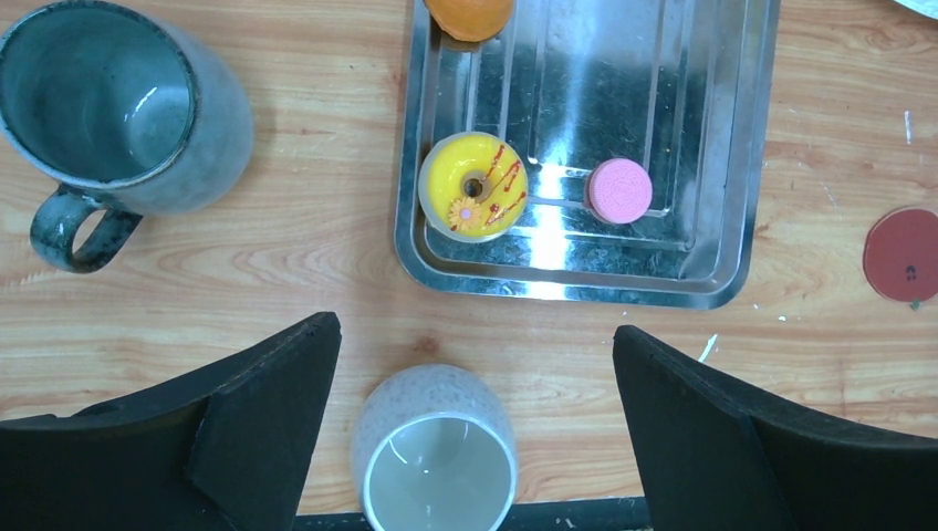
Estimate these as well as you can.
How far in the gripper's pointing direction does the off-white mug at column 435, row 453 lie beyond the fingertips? Something like 2.9 cm.
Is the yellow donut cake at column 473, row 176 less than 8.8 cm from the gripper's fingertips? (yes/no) No
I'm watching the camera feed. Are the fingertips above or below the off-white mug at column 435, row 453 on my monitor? The fingertips appear above the off-white mug at column 435, row 453 in the photo.
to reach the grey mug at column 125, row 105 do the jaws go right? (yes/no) No
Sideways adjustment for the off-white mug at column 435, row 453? Estimate: 2.8 cm to the left.
